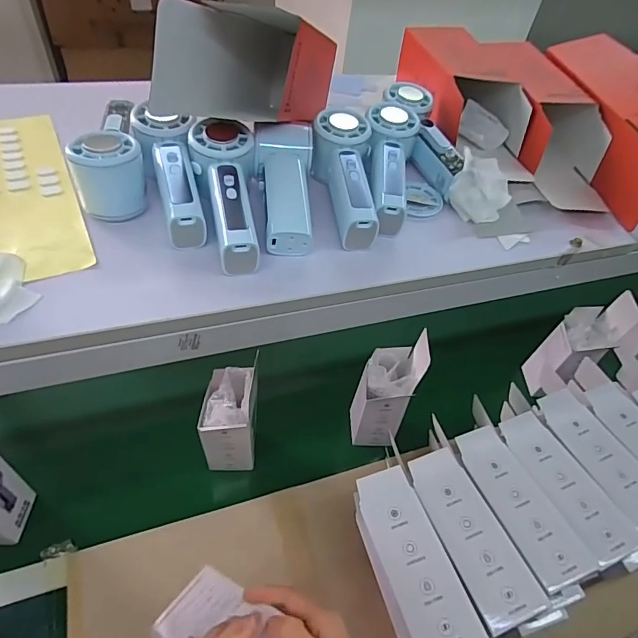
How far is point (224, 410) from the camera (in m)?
0.653
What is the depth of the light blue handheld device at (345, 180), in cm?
44.9
